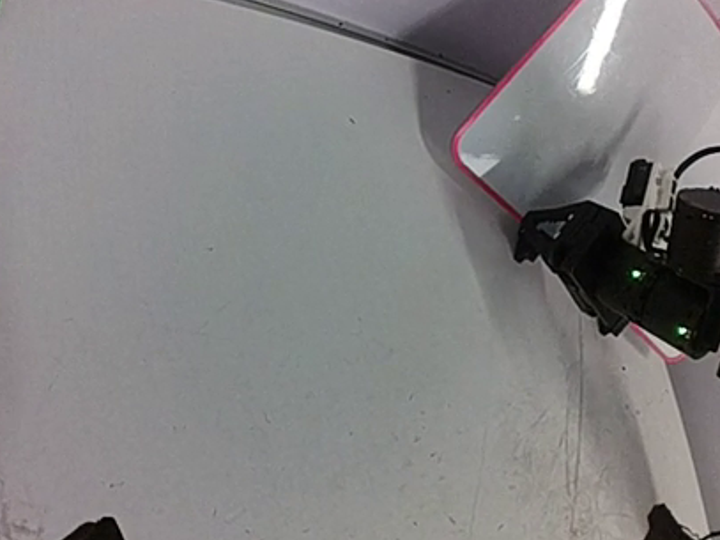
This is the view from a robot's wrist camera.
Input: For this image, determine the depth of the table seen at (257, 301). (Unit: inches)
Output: 14.6 inches.
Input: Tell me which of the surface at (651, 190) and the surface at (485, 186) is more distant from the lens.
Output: The surface at (485, 186).
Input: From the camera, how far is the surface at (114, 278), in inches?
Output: 12.3 inches.
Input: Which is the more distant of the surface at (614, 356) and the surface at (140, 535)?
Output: The surface at (614, 356).
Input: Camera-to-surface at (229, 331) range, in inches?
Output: 13.7 inches.
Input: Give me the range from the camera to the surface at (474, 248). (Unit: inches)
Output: 21.3 inches.
